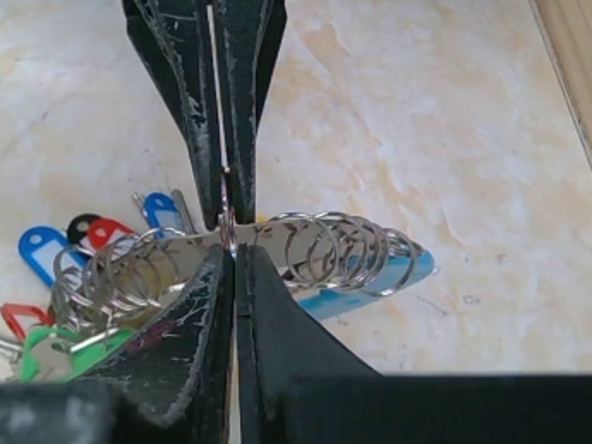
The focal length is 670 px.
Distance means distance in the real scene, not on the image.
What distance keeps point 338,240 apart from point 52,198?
20.3cm

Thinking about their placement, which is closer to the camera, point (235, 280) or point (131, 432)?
point (131, 432)

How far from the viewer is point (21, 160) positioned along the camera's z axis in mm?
342

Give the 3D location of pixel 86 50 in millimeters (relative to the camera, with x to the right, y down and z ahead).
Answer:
(-124, -102, 386)

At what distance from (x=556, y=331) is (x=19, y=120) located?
32.2 cm

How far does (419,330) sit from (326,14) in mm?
225

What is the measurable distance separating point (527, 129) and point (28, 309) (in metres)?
0.339

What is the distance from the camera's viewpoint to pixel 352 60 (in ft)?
1.463

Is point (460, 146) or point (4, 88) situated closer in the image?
point (4, 88)

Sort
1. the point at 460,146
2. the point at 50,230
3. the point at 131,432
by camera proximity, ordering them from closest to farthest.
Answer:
the point at 131,432
the point at 50,230
the point at 460,146

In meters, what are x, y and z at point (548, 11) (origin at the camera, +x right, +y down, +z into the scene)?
(0.192, -0.161, 0.510)

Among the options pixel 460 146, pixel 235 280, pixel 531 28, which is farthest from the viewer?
pixel 531 28

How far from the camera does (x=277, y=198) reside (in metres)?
0.379

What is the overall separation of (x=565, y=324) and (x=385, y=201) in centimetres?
12.4

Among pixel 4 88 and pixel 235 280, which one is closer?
pixel 235 280

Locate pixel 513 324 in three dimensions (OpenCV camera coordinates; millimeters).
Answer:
(121, 57, 389)

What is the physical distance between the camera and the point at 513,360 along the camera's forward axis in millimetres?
379

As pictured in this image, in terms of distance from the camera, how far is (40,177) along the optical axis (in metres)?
0.342

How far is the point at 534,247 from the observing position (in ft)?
1.374

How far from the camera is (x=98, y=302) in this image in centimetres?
20.5

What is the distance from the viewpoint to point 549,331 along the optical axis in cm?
39.4

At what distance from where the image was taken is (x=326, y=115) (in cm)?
41.8

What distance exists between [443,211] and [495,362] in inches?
3.60
